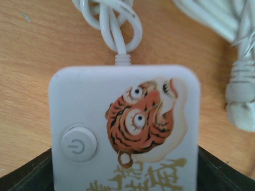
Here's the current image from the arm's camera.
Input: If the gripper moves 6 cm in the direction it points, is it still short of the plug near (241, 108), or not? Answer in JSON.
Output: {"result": false}
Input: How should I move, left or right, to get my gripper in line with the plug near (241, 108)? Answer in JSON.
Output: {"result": "right"}
